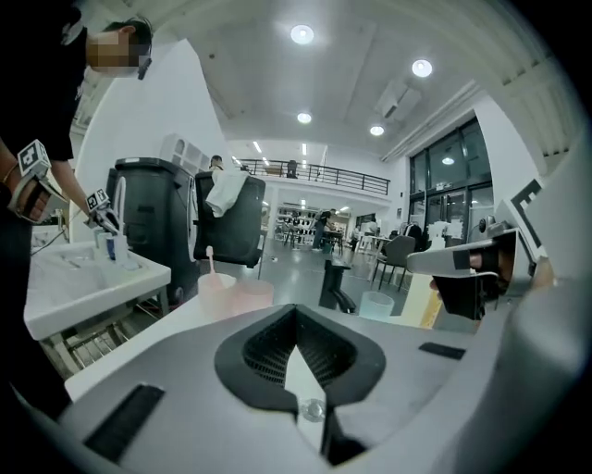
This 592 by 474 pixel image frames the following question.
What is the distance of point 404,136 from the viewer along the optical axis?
3.854 m

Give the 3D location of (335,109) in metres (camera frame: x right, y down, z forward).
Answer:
(1.538, -4.716, 4.004)

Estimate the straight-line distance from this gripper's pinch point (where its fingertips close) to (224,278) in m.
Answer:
0.275

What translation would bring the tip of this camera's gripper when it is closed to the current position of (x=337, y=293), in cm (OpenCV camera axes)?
(7.7, 5.7, 14.7)

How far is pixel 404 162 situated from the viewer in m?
4.459

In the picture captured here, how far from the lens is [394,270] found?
6.921ft

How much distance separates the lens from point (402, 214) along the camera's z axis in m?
4.670

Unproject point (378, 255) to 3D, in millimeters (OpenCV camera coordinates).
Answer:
(1372, 295, 2047)

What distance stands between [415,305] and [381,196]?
21.956ft

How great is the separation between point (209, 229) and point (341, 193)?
5792 mm

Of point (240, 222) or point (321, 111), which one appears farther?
point (321, 111)

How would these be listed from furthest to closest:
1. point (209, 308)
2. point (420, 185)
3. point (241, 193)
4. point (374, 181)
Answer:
1. point (374, 181)
2. point (420, 185)
3. point (241, 193)
4. point (209, 308)

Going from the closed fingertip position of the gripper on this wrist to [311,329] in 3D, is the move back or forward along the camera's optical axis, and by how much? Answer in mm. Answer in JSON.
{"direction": "back", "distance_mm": 30}

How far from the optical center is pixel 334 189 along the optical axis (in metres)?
5.709

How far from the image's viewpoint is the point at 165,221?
28.55 inches

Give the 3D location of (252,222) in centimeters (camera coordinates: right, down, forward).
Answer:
(-27.4, -9.5, 91.4)

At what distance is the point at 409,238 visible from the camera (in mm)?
1563

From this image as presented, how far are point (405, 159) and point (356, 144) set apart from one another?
218.4 centimetres

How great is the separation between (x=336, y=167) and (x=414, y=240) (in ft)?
17.306

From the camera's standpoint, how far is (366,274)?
8.191 feet

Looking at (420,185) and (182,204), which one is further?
(420,185)

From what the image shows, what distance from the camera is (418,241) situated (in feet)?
12.611

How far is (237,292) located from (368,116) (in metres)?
6.526

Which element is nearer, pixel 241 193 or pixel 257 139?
pixel 241 193

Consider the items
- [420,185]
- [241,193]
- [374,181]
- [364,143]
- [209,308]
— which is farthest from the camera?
[374,181]

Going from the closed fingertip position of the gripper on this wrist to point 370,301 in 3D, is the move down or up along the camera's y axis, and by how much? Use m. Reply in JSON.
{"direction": "down", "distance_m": 0.091}

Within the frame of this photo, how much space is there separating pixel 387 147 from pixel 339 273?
7315 mm
